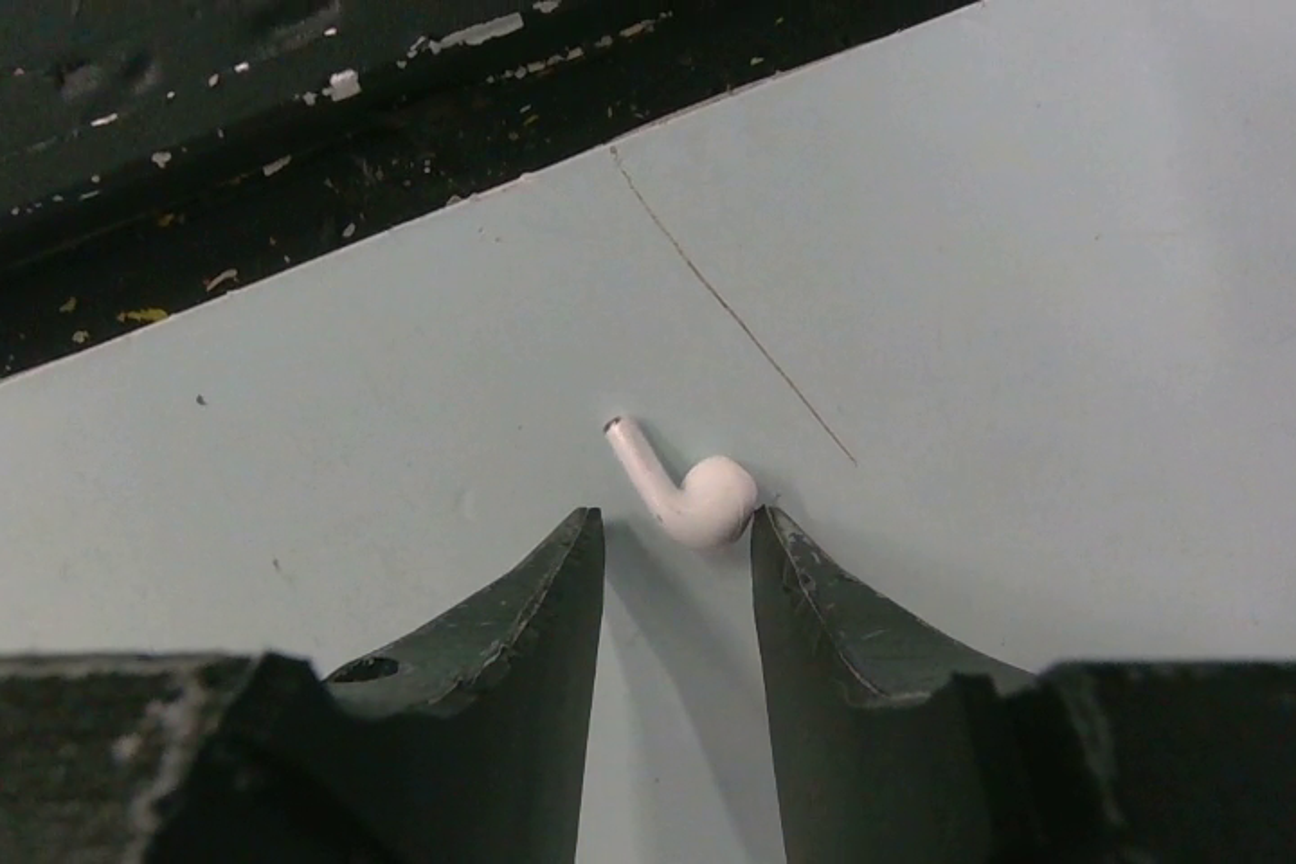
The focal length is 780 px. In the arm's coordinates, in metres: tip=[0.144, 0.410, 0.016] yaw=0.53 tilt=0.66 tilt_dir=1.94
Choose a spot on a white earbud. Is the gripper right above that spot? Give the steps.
White earbud: at (702, 508)
Spot straight below the gripper: (676, 524)
Gap right in the picture: about 0.005 m
Gap up in the picture: about 0.004 m
Picture right, in the arm's axes = (cos(yaw), sin(yaw)) = (cos(0.53), sin(0.53)) = (0.863, 0.506)
Picture up, in the arm's axes = (-sin(yaw), cos(yaw)) = (-0.506, 0.863)
Move = gap right * picture right + gap up * picture up = 0.005 * (0.863, 0.506) + 0.004 * (-0.506, 0.863) = (0.002, 0.006) m
Goal = tip + move = (0.144, 0.410) + (0.002, 0.006) = (0.146, 0.416) m
Distance to move = sqrt(0.002^2 + 0.006^2) = 0.006 m
Lined up (within 0.02 m)? 0.006 < 0.02, so yes
